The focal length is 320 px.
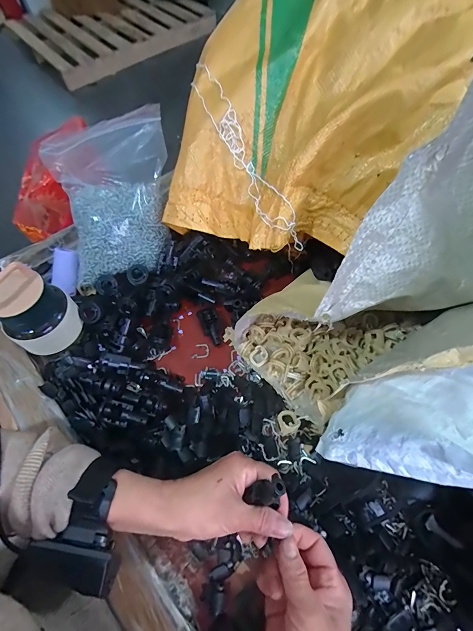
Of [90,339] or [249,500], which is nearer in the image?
[249,500]

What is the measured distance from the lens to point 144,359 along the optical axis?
40.3 centimetres

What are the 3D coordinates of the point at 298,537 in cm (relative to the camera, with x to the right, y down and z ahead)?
(5.2, 18.7, 27.0)

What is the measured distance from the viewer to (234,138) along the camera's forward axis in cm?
38.3

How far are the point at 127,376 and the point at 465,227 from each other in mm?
384

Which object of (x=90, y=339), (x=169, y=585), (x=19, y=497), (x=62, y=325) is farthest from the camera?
(x=90, y=339)

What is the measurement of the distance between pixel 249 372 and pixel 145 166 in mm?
306

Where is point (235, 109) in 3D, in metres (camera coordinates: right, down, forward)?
(-0.001, -0.239, 0.372)

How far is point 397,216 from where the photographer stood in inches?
9.94

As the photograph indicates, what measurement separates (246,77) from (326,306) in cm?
29.3

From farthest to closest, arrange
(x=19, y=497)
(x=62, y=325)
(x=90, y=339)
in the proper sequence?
(x=90, y=339) → (x=62, y=325) → (x=19, y=497)

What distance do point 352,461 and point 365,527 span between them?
65 mm

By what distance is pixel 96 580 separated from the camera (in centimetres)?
24.3

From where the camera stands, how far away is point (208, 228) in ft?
1.347

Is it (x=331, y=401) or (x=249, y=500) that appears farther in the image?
(x=331, y=401)

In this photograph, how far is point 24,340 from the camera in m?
0.361

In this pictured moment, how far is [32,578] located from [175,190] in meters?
0.424

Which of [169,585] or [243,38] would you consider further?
[243,38]

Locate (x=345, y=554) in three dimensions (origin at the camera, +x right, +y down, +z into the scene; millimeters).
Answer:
(100, 218, 293)

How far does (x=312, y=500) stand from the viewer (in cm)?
32.2

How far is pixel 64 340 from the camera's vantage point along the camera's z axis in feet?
1.270

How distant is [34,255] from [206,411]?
1.097 feet

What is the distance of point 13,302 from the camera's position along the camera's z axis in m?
0.332
